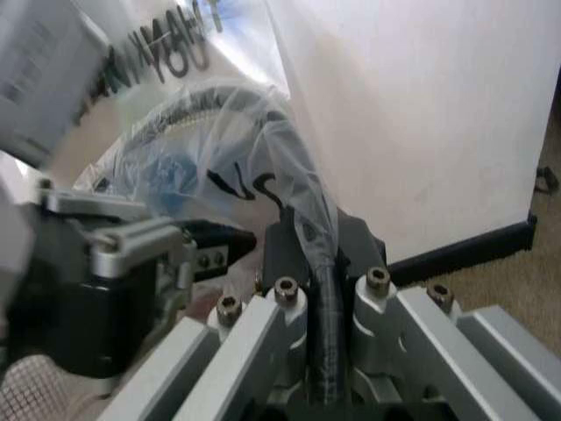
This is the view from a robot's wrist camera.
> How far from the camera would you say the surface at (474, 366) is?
2.3 inches
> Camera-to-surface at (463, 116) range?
15.5 inches
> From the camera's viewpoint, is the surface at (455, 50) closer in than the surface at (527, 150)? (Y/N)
Y
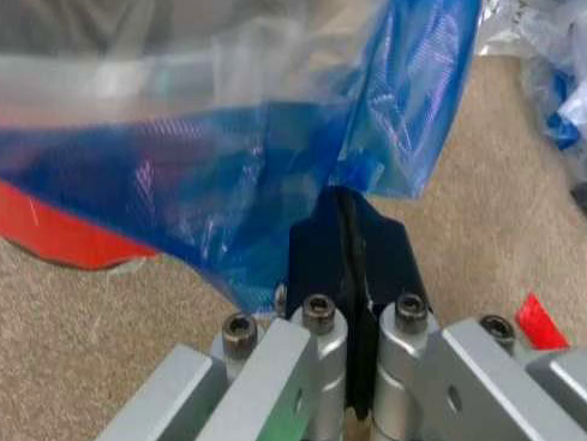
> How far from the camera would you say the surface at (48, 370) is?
14.6 inches
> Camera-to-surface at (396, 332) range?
3.5 inches
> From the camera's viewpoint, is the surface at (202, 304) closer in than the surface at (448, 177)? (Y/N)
Y
